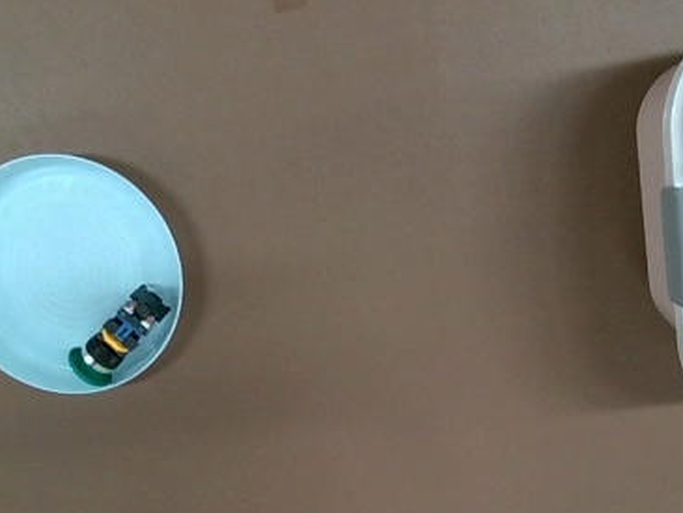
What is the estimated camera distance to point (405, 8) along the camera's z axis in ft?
1.690

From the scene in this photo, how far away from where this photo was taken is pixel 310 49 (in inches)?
20.64

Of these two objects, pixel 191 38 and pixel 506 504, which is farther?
pixel 506 504

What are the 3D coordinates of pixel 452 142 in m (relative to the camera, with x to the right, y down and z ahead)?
(0.081, -0.082, 0.530)

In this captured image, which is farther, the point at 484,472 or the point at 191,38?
the point at 484,472

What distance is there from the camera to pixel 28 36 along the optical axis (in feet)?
1.761

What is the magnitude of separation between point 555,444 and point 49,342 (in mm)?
411

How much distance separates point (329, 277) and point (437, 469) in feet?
0.589

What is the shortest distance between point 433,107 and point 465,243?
0.102 m

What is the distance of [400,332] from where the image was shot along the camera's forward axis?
1.828ft

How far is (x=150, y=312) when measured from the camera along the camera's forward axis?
0.537 metres

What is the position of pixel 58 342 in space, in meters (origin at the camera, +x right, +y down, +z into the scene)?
(-0.226, 0.069, 0.576)

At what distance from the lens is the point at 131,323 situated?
1.741ft

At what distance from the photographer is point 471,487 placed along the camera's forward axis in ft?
1.891

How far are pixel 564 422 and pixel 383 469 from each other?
5.84 inches

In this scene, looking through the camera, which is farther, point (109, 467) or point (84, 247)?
point (109, 467)

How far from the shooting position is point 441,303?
55.1 centimetres

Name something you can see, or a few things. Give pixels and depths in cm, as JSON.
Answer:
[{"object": "blue plate", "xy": [27, 254], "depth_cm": 56.5}]
